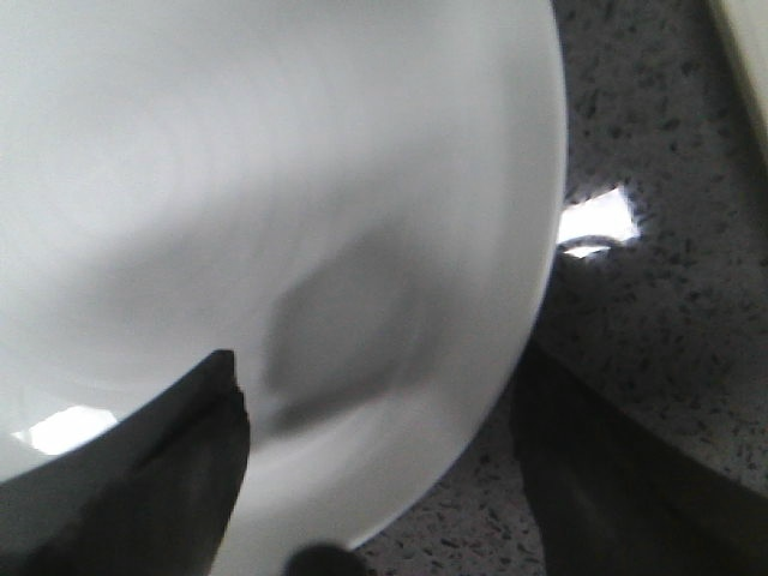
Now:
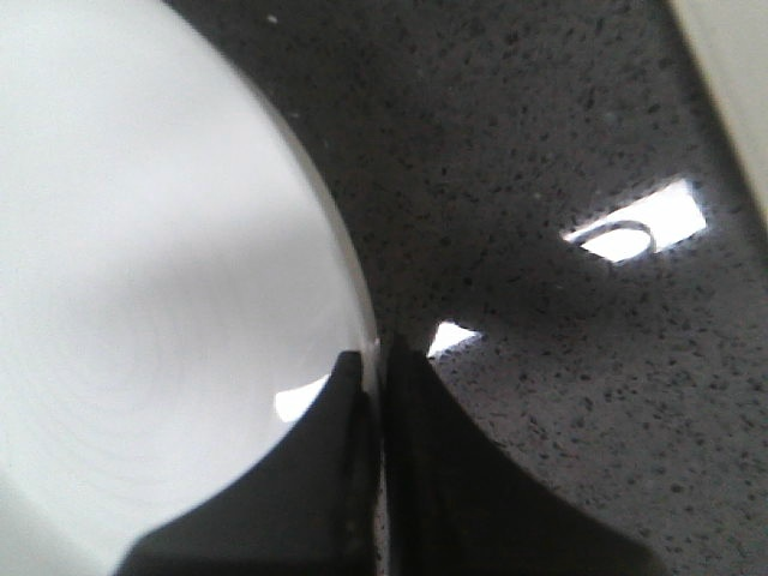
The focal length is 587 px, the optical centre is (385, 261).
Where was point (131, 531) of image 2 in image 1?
out of view
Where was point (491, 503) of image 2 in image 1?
on the gripper
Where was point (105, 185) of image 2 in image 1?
out of view
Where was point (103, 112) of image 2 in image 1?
out of view
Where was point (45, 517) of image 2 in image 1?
out of view
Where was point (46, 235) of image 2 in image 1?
out of view
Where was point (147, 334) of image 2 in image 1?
out of view
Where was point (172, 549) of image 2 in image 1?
on the gripper
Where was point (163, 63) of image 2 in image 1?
out of view
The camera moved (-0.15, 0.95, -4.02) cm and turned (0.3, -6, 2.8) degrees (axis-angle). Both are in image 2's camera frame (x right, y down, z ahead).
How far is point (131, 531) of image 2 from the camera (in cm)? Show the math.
Same point in image 1: out of view, so can't triangulate
Depth ≈ 16.1 cm
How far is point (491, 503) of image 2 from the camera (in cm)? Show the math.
Same point in image 1: it moves with the camera, so can't triangulate
Depth ≈ 6.8 cm
